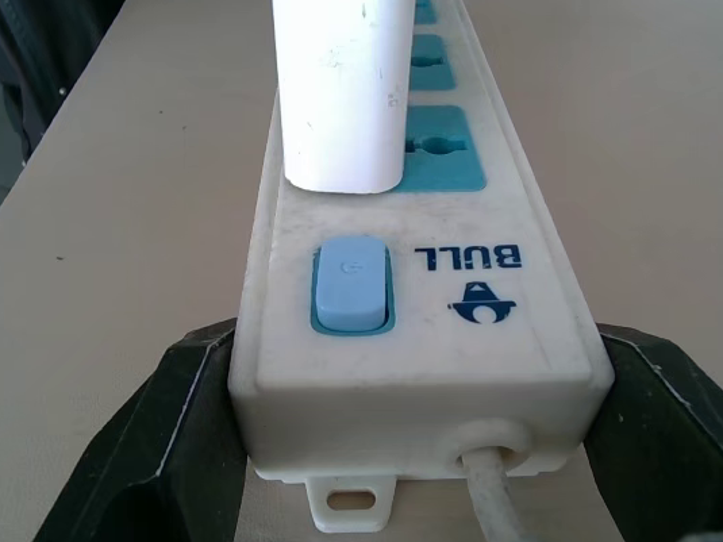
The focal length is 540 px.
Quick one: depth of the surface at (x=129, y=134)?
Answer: 187 millimetres.
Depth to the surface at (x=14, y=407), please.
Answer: 113 millimetres.
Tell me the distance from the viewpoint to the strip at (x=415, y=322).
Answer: 80 millimetres.
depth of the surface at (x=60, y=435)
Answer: 109 millimetres.
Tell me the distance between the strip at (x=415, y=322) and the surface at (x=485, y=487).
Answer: 26 millimetres.
